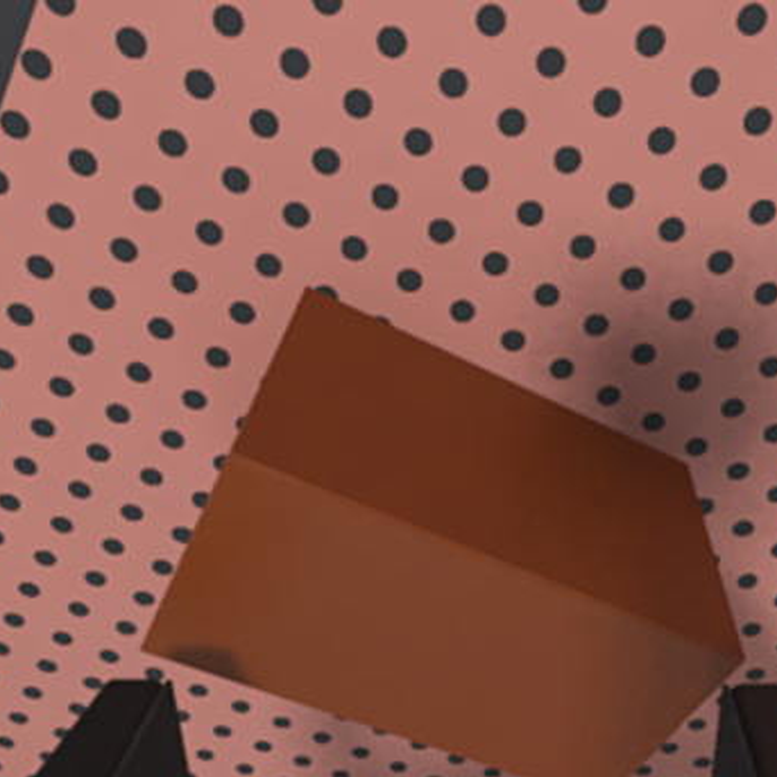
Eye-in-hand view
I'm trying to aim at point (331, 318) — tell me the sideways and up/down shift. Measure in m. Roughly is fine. 0.02 m to the left; 0.04 m up
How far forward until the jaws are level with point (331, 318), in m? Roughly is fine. 0.06 m
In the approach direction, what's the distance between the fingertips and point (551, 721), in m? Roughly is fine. 0.02 m
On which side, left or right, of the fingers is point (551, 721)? right
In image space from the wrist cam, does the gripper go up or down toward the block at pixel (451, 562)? up
